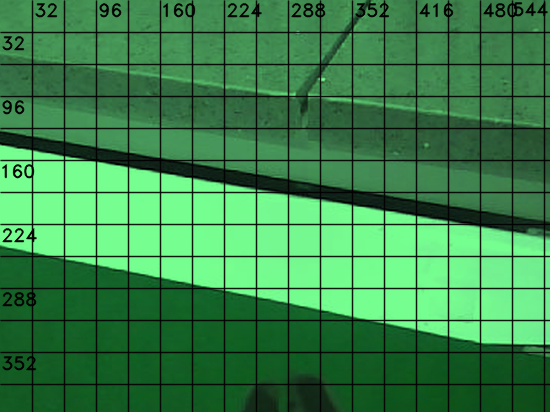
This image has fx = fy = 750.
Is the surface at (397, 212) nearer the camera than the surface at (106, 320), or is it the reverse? surface at (106, 320)
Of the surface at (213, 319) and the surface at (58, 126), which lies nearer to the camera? surface at (213, 319)
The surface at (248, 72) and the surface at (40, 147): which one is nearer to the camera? surface at (248, 72)
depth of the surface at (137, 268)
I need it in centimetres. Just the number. 55.1
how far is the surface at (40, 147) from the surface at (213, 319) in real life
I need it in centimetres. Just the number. 36.3
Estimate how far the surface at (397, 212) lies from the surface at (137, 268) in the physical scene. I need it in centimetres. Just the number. 21.0
